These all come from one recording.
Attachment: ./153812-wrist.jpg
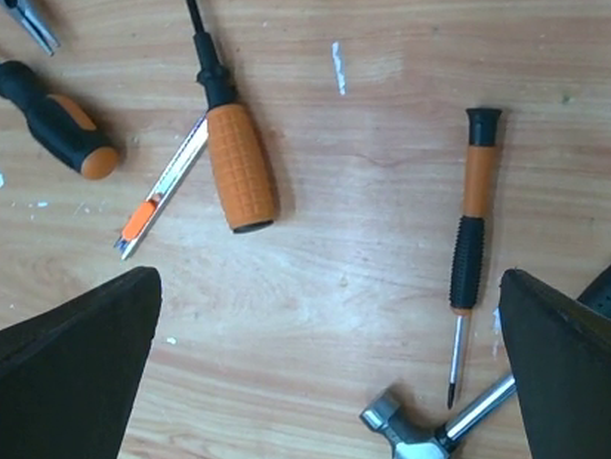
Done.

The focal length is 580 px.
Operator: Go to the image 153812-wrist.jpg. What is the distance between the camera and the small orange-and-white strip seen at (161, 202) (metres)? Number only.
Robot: 0.336
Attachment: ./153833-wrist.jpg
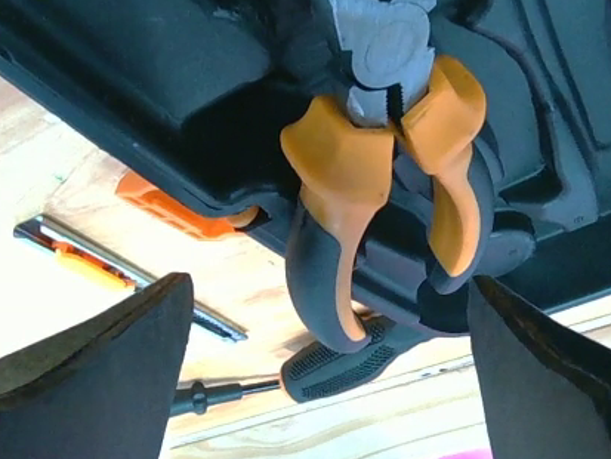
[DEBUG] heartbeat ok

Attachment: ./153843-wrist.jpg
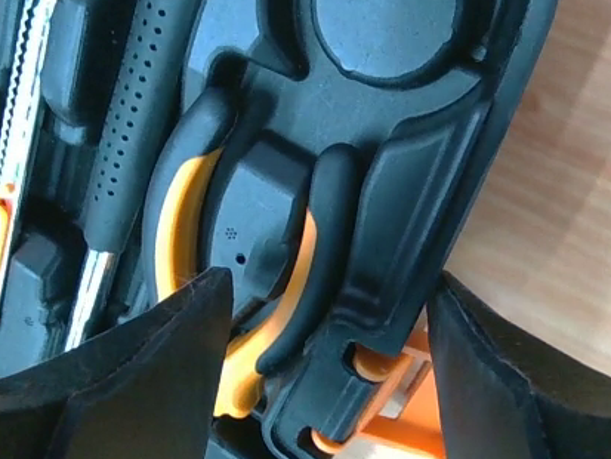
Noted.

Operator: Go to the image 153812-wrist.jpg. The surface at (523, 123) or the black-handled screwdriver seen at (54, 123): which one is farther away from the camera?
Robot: black-handled screwdriver seen at (54, 123)
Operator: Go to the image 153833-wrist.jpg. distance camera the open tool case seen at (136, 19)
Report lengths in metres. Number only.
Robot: 0.094
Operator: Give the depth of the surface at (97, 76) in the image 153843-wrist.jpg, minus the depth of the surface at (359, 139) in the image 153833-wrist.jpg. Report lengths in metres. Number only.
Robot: 0.046
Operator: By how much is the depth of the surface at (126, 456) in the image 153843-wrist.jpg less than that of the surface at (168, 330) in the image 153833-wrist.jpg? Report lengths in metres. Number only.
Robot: 0.047
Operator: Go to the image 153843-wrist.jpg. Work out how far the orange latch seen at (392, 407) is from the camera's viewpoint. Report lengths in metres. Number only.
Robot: 0.166
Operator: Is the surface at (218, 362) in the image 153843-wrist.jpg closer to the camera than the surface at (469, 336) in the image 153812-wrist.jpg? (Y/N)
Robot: Y
